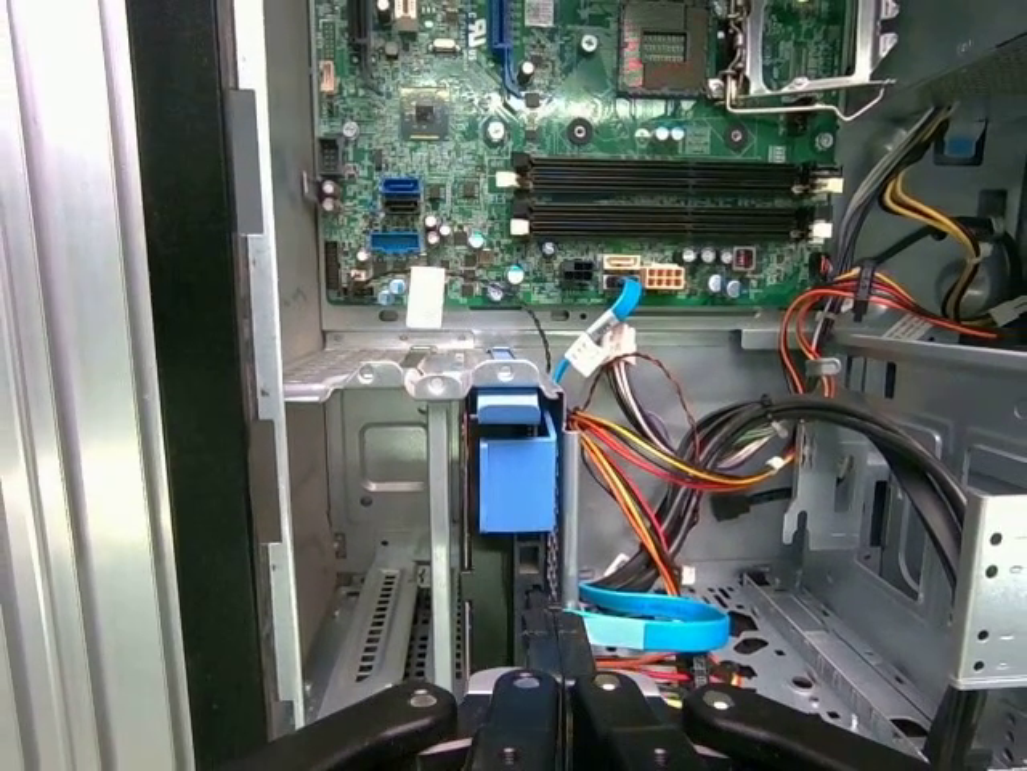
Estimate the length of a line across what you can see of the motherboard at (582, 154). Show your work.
Real size ≈ 24.1 cm
Opposite edges: (318, 154), (832, 154)
Apparent size = 832 - 318 = 514 px
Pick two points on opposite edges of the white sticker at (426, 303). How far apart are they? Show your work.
Real size ≈ 2.4 cm
Opposite edges: (426, 267), (426, 328)
Apparent size = 328 - 267 = 61 px
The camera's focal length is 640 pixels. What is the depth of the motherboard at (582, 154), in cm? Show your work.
Depth = focal length · real size / apparent size = 640 · 24.1 / 514 = 30.0 cm
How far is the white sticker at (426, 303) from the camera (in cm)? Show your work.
Depth = focal length · real size / apparent size = 640 · 2.4 / 61 = 25.2 cm
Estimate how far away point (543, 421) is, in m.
0.18
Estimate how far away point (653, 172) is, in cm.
29.5
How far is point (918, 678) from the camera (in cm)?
25.3
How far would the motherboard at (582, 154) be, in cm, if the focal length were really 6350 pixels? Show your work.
Depth = focal length · real size / apparent size = 6350 · 24.1 / 514 = 297.7 cm
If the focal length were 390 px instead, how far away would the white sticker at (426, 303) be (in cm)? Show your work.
Depth = focal length · real size / apparent size = 390 · 2.4 / 61 = 15.3 cm
